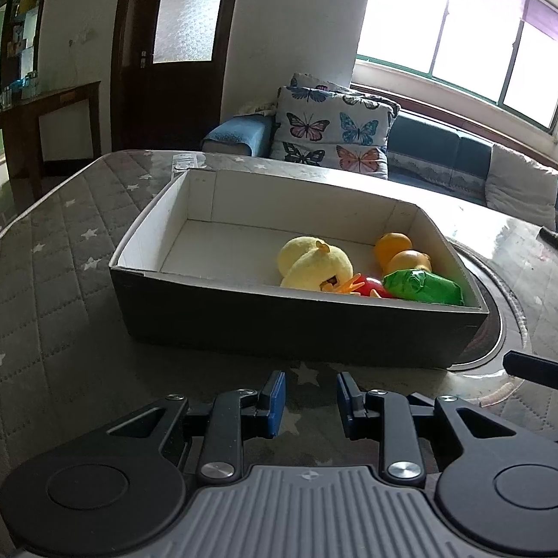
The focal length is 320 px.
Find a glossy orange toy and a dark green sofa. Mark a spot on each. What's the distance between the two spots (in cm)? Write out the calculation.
Glossy orange toy: pixel (404, 257), depth ~ 29.2 cm
Dark green sofa: pixel (438, 149), depth ~ 168.8 cm
Gap across the image ~ 112.0 cm
Depth gap = 168.8 - 29.2 = 139.6 cm
Distance = sqrt(gap across the image**2 + depth gap**2) = sqrt(112.0**2 + 139.6**2) = 179.0 cm
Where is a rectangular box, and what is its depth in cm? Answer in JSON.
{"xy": [292, 326], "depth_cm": 21.3}
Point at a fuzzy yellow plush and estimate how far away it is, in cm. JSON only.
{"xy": [316, 263], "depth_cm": 25.3}
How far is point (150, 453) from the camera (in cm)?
6.2
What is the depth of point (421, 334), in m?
0.227
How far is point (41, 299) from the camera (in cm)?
23.4
